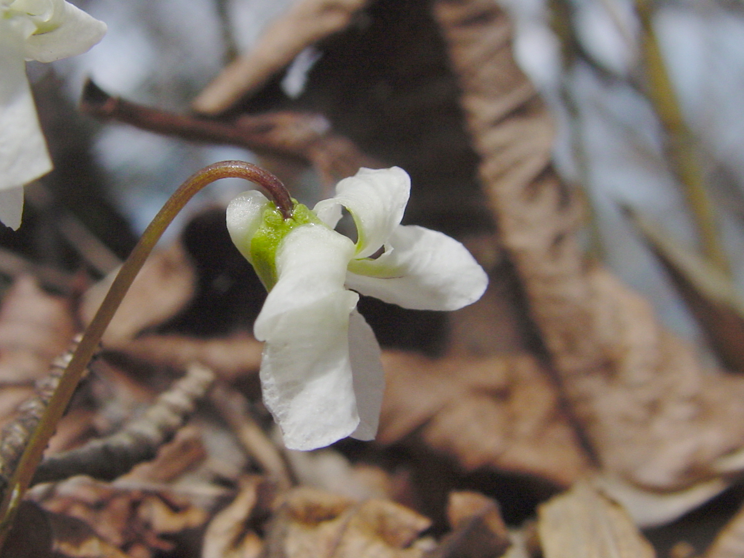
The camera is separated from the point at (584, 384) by 9 cm.
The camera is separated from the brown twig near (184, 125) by 9 cm.
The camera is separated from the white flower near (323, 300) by 5 cm.
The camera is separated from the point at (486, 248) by 10 cm.
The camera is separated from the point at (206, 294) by 10 cm.
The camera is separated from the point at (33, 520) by 6 cm.
